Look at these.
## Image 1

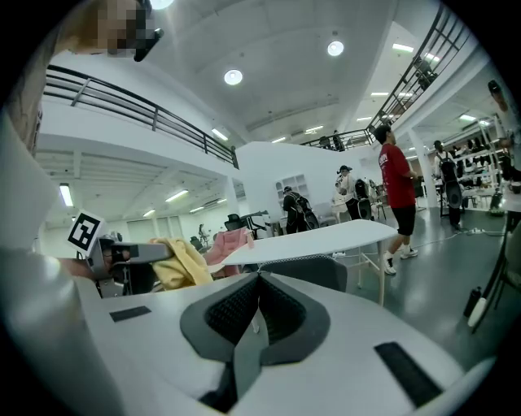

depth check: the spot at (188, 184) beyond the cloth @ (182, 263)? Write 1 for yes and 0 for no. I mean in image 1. 1
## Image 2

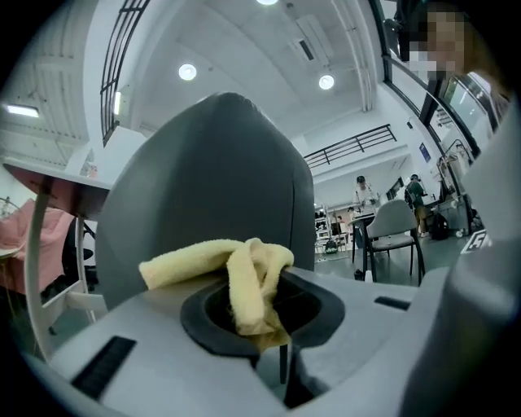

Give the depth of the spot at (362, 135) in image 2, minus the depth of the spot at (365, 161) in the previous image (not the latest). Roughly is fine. -5 feet
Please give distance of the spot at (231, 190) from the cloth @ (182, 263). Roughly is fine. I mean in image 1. 12 feet
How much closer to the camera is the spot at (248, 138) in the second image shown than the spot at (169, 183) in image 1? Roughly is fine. 10 feet
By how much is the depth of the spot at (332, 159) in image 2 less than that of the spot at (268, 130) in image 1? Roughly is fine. 9 feet
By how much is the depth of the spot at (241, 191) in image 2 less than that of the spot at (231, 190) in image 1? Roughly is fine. 11 feet
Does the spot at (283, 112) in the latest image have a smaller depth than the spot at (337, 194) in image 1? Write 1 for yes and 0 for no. 0
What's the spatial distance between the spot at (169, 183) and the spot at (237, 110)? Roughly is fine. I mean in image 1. 14 feet
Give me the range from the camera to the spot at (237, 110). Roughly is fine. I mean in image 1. 15 feet
